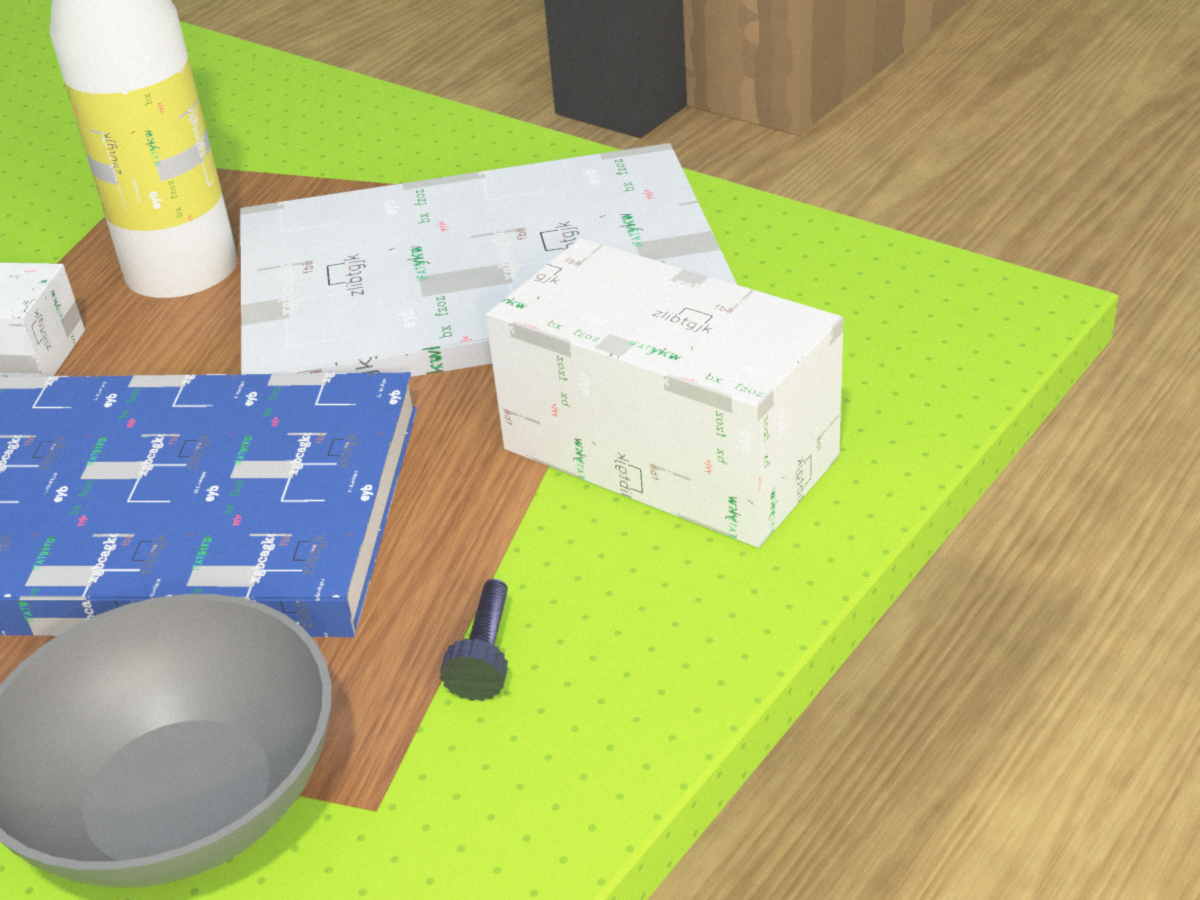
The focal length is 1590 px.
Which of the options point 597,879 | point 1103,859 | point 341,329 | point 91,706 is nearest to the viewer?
point 597,879

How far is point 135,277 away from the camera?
0.819 m

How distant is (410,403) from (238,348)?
0.362ft

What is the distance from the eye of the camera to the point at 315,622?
2.009ft

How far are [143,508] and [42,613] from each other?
0.197ft

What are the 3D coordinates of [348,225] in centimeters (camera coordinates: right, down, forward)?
(-13.3, -11.9, 83.8)

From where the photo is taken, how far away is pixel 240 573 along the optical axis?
0.619m

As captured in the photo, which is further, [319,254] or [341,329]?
[319,254]

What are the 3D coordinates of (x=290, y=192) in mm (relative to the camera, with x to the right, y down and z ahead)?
(-176, -146, 900)

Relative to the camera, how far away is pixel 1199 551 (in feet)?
5.503

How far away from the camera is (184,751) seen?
571 millimetres

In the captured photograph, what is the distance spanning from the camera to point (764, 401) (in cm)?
59.8

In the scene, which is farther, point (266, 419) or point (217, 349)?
point (217, 349)

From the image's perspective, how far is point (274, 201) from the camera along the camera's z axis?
893 mm

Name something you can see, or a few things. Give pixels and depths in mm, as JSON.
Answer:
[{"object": "box", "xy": [669, 387], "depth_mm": 616}, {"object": "book", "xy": [446, 258], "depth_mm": 805}]

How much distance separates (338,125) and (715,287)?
1.282 ft

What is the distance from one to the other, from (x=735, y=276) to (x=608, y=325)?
17.5cm

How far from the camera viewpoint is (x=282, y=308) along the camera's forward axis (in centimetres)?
77.9
